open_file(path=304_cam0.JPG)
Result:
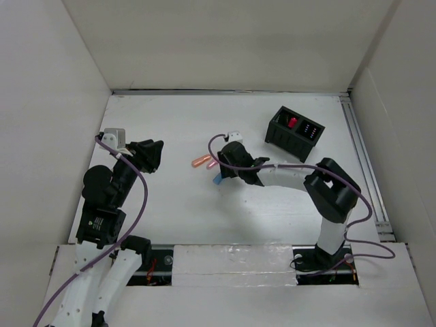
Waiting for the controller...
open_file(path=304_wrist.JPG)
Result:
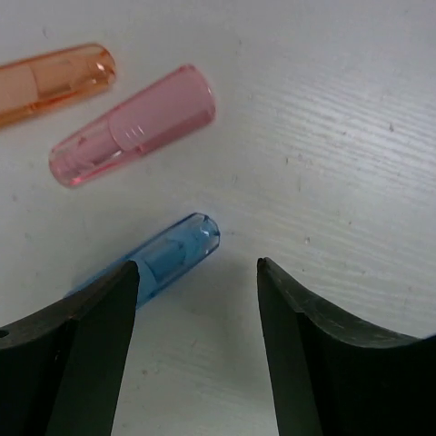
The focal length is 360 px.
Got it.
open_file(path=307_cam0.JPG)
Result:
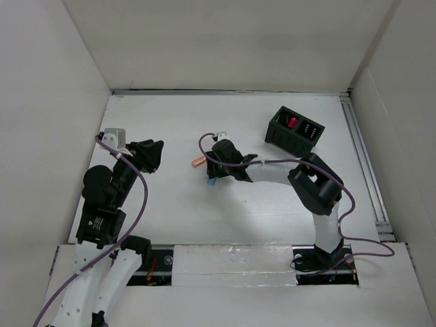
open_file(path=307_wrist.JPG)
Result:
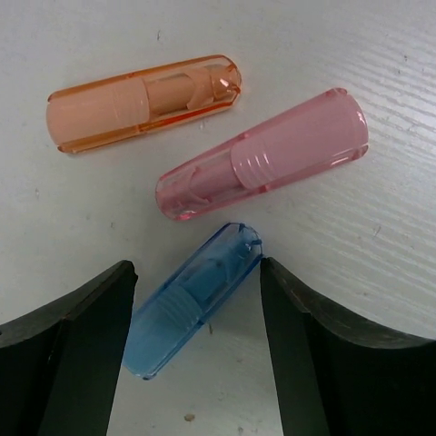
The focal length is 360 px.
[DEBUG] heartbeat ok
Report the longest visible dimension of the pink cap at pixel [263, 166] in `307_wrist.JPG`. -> I'd guess 3 in.
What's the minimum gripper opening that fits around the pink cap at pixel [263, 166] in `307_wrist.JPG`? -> roughly 1 in
